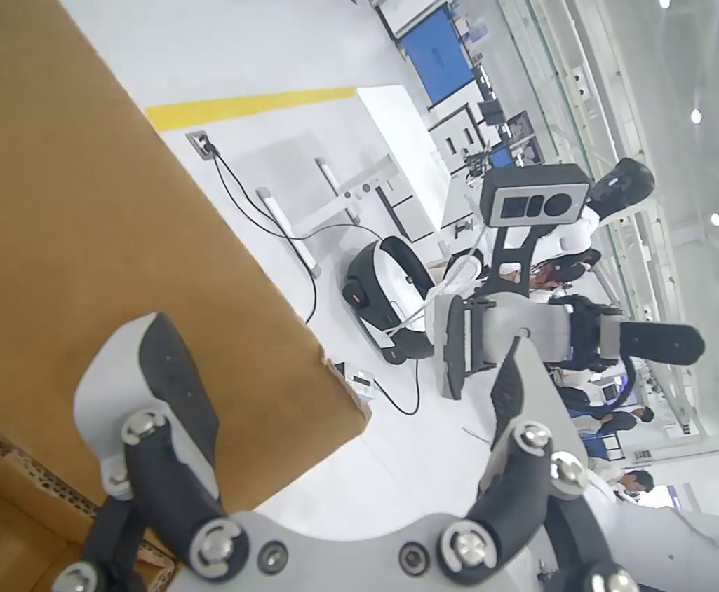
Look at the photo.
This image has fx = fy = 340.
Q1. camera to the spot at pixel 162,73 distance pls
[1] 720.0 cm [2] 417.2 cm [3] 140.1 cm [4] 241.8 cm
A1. 3

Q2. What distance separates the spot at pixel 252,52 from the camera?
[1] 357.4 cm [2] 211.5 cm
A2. 2

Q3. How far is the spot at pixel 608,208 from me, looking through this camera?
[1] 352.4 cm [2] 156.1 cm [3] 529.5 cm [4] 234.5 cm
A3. 2

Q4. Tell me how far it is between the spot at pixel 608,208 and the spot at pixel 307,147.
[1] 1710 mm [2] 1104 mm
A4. 1

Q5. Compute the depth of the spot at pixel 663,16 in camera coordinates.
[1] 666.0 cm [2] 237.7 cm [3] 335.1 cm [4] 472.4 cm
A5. 4

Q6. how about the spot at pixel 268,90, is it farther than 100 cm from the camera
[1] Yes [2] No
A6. 1

